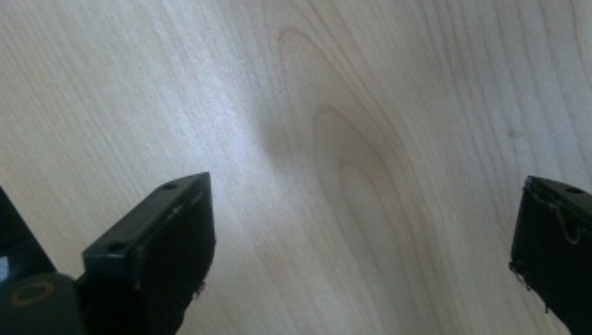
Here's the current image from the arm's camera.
<question>Let me know the depth of the spot at pixel (177, 271).</question>
<answer>About 8.2 centimeters.</answer>
<question>Let me know the depth of the spot at pixel (422, 310).</question>
<answer>About 15.6 centimeters.</answer>
<question>Let me know the depth of the spot at pixel (465, 11).</question>
<answer>About 13.0 centimeters.</answer>
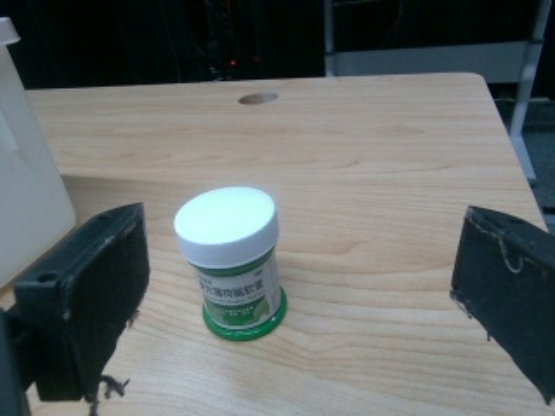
<question>Let me know the depth of the spot at pixel (6, 208).</question>
<answer>About 19.4 centimeters.</answer>
<question>Let me know the depth of the spot at pixel (375, 312).</question>
<answer>About 16.8 centimeters.</answer>
<question>Let me know the depth of the spot at pixel (182, 181).</question>
<answer>About 29.8 centimeters.</answer>
